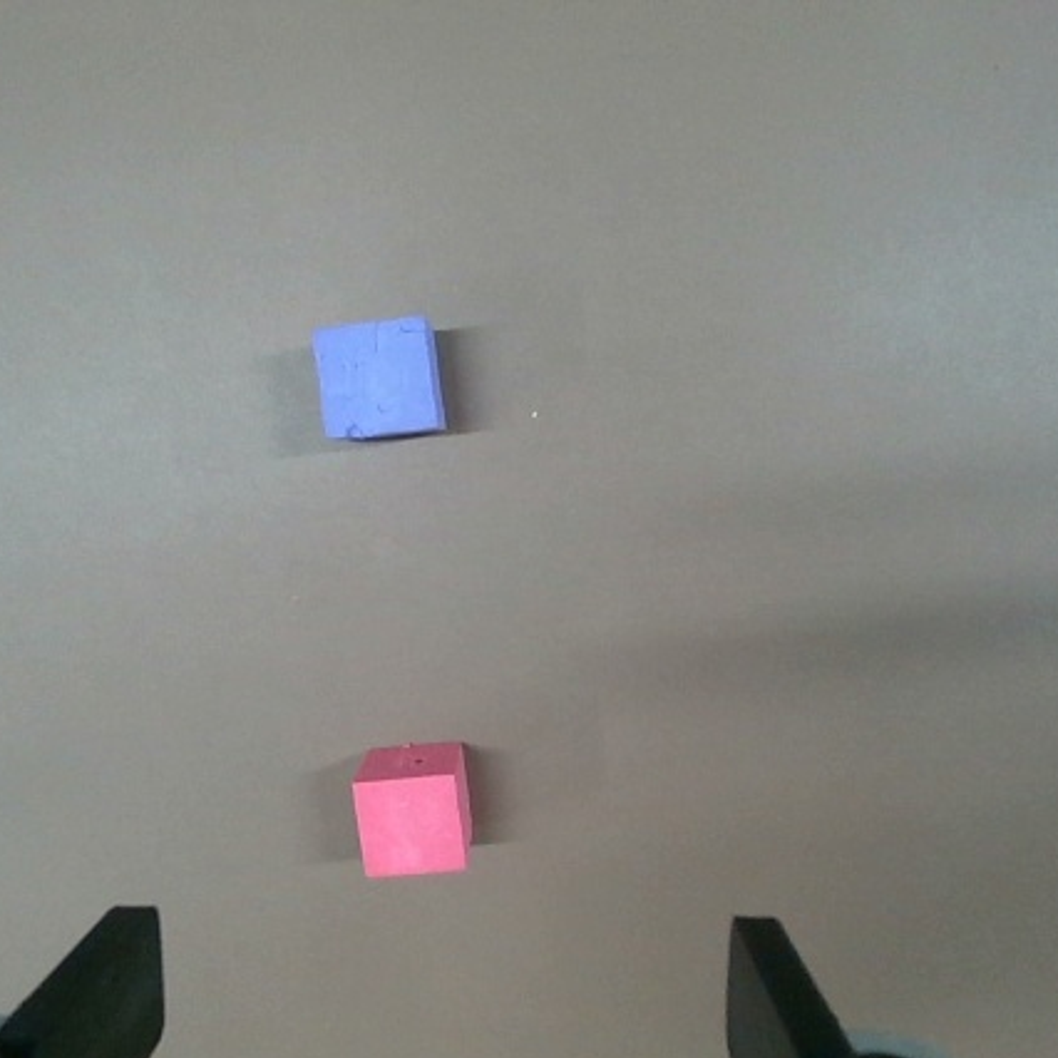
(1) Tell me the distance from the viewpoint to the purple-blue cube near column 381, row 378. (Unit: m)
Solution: 0.513 metres
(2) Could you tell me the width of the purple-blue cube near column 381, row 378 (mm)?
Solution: 65 millimetres
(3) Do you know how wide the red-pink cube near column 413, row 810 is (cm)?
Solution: 6.8 centimetres
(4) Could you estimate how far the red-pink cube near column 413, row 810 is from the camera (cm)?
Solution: 55.4 centimetres
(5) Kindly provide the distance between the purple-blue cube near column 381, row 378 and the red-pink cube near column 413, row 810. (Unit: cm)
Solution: 24.3 centimetres
